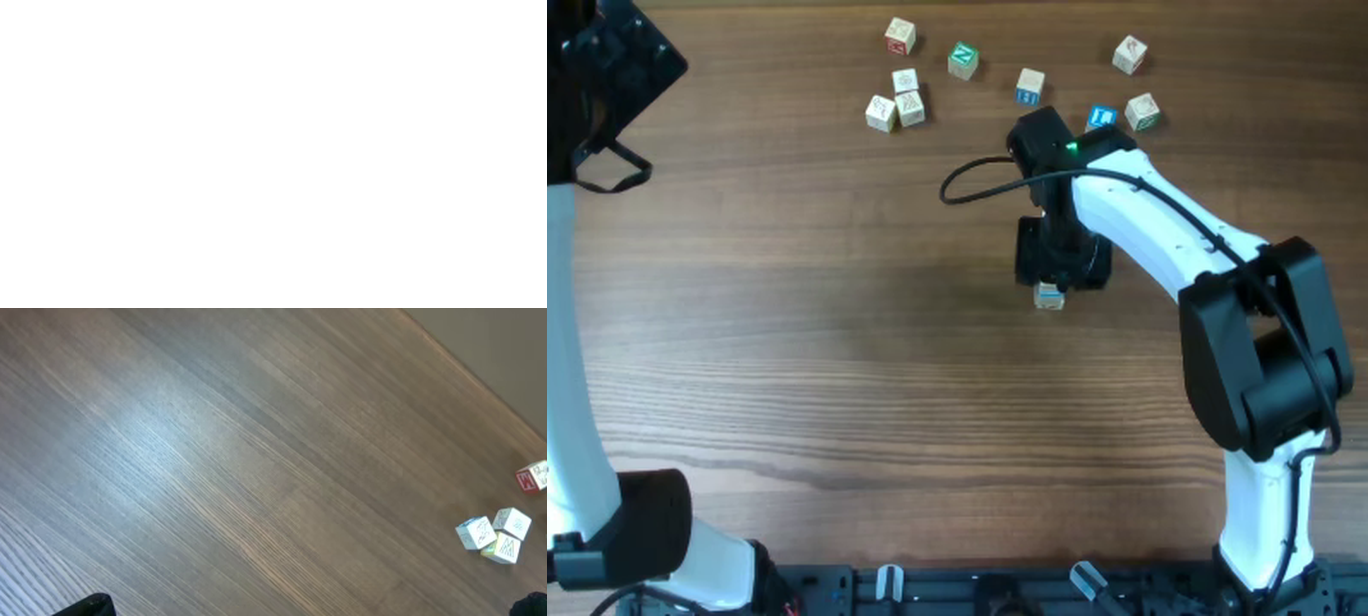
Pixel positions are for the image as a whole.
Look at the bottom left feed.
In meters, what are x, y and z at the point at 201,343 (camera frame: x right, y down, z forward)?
(-0.086, -0.144, 0.519)

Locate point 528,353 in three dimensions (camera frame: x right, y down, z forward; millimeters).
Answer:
(312, -134, 475)

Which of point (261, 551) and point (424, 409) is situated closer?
point (261, 551)

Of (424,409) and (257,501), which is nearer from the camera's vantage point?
(257,501)

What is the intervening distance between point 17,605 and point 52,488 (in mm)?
118

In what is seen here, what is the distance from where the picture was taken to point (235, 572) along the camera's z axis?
45.8 cm

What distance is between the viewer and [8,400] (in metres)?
0.48

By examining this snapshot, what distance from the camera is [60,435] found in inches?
18.79

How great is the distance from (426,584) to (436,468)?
0.475 feet

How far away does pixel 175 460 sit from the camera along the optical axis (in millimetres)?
482

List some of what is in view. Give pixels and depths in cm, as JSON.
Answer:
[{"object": "loose cubes", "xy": [500, 534], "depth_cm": 46.6}]

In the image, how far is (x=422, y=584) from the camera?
47.1cm

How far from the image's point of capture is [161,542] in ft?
1.51

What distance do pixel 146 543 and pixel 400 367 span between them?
379mm

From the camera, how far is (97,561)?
17.68 inches

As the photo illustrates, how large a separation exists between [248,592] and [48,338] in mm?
365

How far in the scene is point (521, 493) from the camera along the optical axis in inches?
20.15

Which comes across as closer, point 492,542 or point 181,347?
point 492,542
